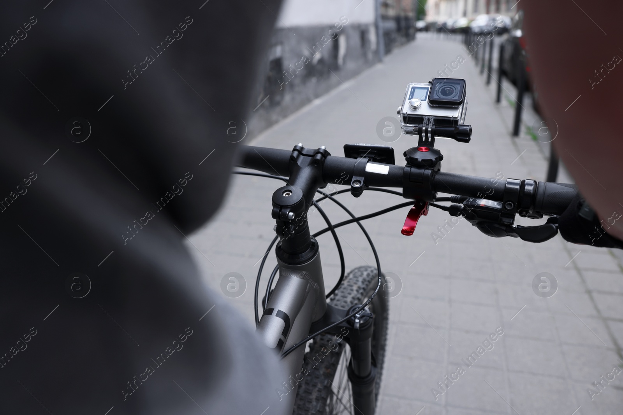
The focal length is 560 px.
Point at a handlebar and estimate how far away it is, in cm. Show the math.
Location: (420, 180)
Edges: (240, 158), (569, 200)
Apparent span = √((569 − 240)² + (200 − 158)²) = 332 px
Real span ≈ 36.2 cm
Distance from the camera = focal length × real span / apparent span = 560 × 36.2 / 332 = 61.1 cm
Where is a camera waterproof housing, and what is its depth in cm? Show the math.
Location: (435, 111)
Edges: (398, 114), (467, 107)
Apparent span = √((467 − 398)² + (114 − 107)²) = 69 px
Real span ≈ 7.5 cm
Distance from the camera = focal length × real span / apparent span = 560 × 7.5 / 69 = 60.9 cm
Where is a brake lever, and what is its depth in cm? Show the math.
Location: (522, 230)
Edges: (475, 225), (557, 231)
Apparent span = √((557 − 475)² + (231 − 225)²) = 82 px
Real span ≈ 8.7 cm
Distance from the camera = focal length × real span / apparent span = 560 × 8.7 / 82 = 59.4 cm
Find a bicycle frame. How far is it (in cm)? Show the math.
Location: (293, 315)
Edges: (280, 396), (317, 252)
Apparent span = √((317 − 280)² + (396 − 252)²) = 149 px
Real span ≈ 17.8 cm
Distance from the camera = focal length × real span / apparent span = 560 × 17.8 / 149 = 66.9 cm
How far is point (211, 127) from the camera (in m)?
0.347
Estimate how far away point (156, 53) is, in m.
0.323
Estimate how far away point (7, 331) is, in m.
0.352
